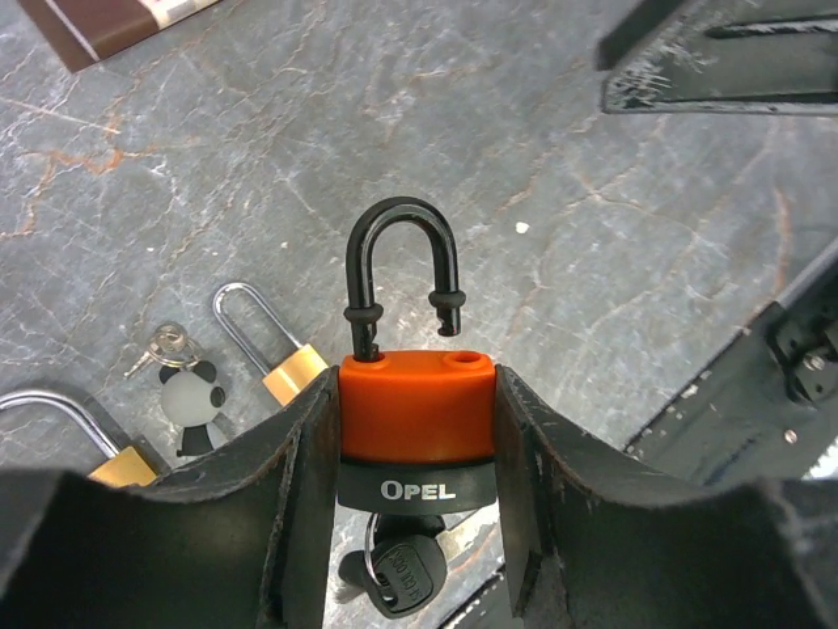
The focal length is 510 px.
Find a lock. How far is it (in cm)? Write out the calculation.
Location: (417, 406)
Opposite edges: (351, 355), (486, 355)
Span in the image = 486 - 351 = 135 px
Physical span ~ 3.7 cm
Depth = focal length * physical span / span in the image = 510 * 3.7 / 135 = 14.0 cm
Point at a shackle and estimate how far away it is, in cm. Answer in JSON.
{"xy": [447, 298], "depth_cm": 14.3}
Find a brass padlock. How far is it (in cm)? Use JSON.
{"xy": [126, 468], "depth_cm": 22.8}
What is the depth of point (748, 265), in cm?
35.4
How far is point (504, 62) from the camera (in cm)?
30.3
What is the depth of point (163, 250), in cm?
24.8
